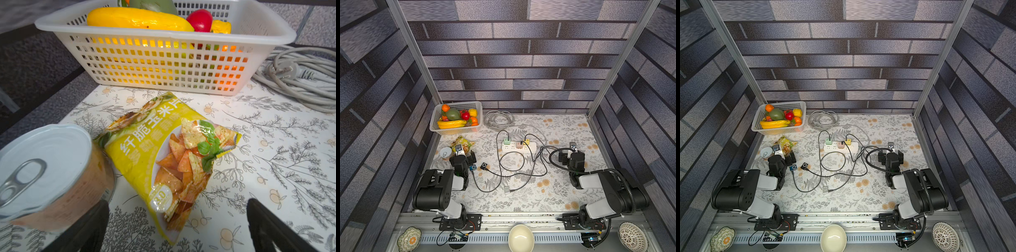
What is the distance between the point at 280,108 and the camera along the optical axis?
0.23 meters

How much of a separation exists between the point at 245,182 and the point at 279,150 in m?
0.07

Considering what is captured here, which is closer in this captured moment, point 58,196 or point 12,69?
point 58,196

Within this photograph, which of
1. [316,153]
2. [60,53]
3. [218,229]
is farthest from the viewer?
[60,53]

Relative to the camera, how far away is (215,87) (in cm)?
23.6

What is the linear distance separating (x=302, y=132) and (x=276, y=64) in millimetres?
160

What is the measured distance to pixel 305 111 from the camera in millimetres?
225

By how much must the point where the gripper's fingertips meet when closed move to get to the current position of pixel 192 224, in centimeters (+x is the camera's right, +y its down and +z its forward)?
(1.8, 3.8, 4.0)

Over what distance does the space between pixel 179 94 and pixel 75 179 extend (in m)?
0.20

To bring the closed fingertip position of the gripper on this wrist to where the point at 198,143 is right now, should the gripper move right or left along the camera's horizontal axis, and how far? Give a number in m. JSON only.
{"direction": "right", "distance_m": 0.027}

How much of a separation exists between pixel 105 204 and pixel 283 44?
22.5cm

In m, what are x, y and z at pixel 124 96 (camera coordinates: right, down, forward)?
(-0.078, -0.050, 0.262)

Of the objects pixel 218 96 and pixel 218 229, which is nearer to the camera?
pixel 218 229

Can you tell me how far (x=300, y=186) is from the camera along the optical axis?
0.499ft

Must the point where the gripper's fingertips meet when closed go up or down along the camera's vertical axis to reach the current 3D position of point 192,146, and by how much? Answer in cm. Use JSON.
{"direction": "up", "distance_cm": 3.0}

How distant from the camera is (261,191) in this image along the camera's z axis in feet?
0.50

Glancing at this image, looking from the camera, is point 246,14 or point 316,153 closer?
point 316,153

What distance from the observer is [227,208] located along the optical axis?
0.468 feet

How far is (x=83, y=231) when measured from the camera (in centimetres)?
7.1

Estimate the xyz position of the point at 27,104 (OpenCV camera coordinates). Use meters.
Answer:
(-0.222, -0.032, 0.237)

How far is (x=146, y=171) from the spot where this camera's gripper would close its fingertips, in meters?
0.05

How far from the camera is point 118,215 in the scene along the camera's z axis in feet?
0.47

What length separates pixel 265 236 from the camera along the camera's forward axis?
2.58 inches

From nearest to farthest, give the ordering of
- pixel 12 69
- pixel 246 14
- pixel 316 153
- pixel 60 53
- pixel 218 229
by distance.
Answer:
pixel 218 229
pixel 316 153
pixel 12 69
pixel 60 53
pixel 246 14

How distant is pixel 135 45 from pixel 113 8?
7.8 centimetres

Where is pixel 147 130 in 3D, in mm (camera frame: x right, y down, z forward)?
(-21, 5, 156)
